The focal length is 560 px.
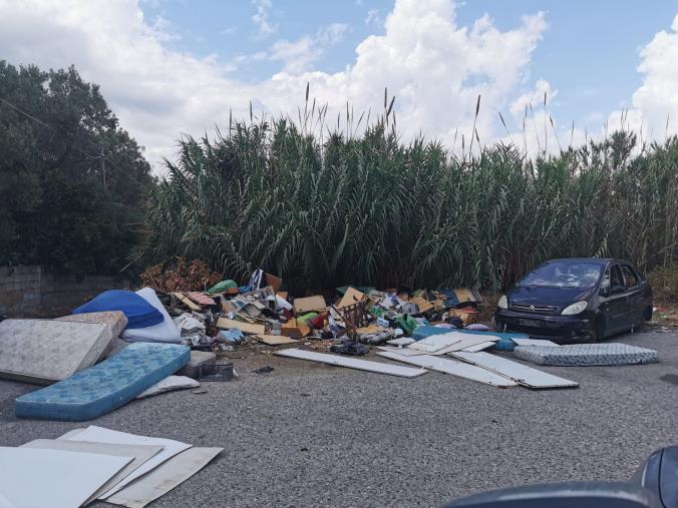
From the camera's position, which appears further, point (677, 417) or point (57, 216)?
point (57, 216)

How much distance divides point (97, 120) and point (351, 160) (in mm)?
24783

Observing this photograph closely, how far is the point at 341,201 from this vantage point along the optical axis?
33.8ft

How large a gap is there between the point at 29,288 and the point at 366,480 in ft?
61.6

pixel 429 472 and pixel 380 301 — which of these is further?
pixel 380 301

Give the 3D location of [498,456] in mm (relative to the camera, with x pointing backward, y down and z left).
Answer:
(-3941, 1421, -1122)

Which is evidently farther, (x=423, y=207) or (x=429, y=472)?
(x=423, y=207)

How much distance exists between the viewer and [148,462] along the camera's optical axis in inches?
144

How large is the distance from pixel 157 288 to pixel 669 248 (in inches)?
459

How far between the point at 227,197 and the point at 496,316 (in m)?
5.38

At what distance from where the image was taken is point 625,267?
967cm

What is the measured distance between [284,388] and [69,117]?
1041 inches

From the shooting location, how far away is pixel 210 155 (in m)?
11.1

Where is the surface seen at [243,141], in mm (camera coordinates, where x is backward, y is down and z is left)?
(-11141, -2228, 1899)

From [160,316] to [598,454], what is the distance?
5508 mm

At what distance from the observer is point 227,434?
4.36 meters

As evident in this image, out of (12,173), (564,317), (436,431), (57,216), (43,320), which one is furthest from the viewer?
(57,216)

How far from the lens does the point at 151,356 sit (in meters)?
6.01

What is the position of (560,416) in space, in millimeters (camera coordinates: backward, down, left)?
(-4898, 1417, -1928)

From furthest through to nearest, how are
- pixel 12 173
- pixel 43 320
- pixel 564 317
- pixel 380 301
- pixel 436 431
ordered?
1. pixel 12 173
2. pixel 380 301
3. pixel 564 317
4. pixel 43 320
5. pixel 436 431

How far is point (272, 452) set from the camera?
4.00 meters

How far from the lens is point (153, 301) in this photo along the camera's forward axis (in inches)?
310

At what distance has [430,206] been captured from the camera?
36.7 ft
